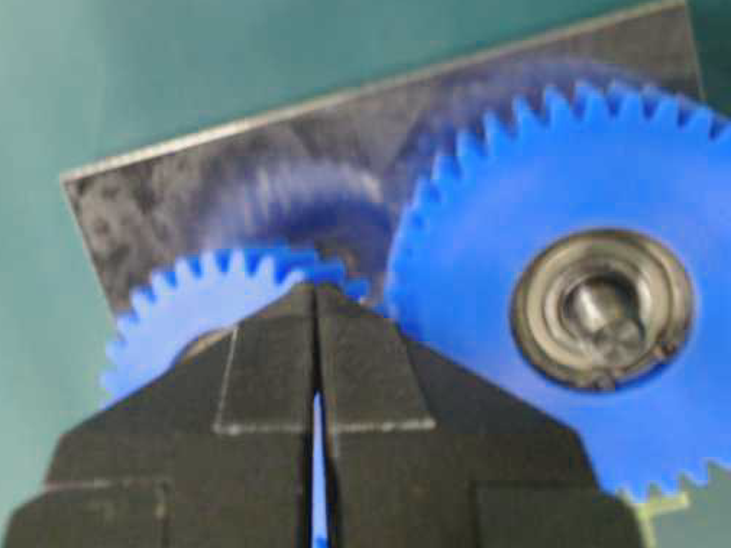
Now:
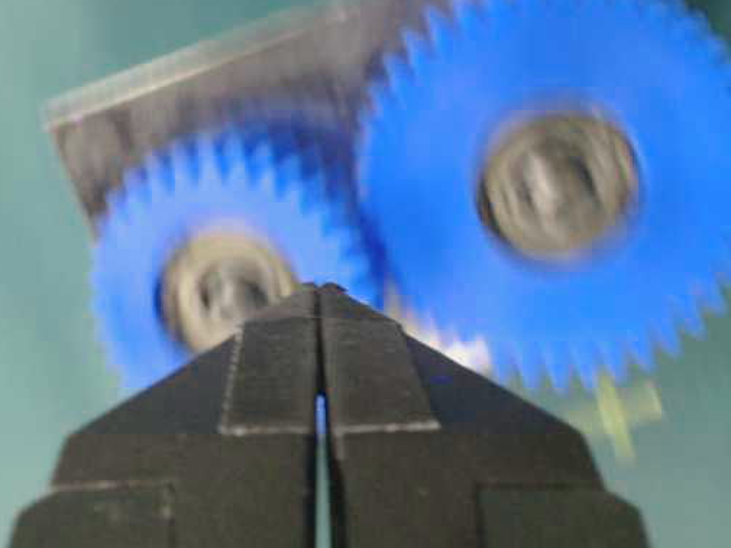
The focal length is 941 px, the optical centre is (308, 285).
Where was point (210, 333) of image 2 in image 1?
hidden
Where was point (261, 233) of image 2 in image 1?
hidden
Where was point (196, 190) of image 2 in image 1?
[223, 281]
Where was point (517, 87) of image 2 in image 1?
[571, 199]
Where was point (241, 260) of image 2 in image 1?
hidden
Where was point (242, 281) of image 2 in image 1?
hidden
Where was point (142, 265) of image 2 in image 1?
[156, 354]
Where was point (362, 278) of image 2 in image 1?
hidden
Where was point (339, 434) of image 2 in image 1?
on the gripper
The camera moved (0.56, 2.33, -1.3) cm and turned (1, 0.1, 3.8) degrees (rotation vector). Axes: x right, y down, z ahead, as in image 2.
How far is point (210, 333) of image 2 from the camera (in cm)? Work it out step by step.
Same point in image 1: hidden, so can't triangulate
Depth: about 20.5 cm
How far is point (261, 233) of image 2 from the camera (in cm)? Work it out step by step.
Same point in image 1: hidden, so can't triangulate
Depth: about 19.6 cm
